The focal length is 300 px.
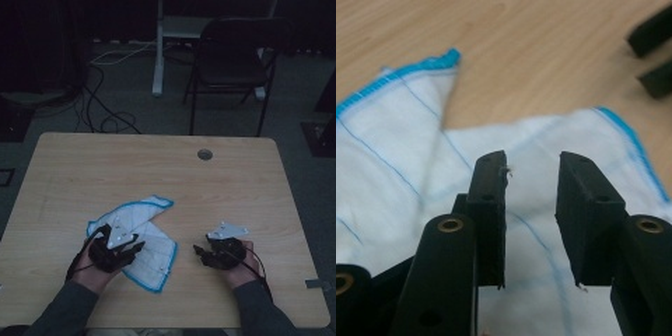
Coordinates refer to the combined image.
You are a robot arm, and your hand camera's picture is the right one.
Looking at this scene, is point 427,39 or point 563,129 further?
point 427,39

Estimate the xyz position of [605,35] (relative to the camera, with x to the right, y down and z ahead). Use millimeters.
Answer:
(88, -115, 263)

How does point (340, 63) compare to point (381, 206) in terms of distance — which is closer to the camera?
point (381, 206)

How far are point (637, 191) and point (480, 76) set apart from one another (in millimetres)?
146

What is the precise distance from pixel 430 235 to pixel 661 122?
0.193 m

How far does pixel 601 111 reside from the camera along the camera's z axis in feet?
0.690

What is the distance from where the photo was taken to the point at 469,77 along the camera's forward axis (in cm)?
24.4

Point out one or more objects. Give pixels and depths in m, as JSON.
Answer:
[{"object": "cloth", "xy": [367, 203], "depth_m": 0.175}]

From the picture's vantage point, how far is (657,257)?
61mm

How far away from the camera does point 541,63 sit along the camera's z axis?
248mm

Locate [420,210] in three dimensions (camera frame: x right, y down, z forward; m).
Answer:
(-0.049, 0.025, 0.179)

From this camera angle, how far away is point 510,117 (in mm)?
219

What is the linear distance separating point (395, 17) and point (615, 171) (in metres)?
0.256

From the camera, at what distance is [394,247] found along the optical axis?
0.546 feet

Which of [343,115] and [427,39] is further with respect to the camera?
[427,39]

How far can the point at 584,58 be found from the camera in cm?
24.9

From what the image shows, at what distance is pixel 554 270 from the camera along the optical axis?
0.158m

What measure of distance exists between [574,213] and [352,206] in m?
0.139
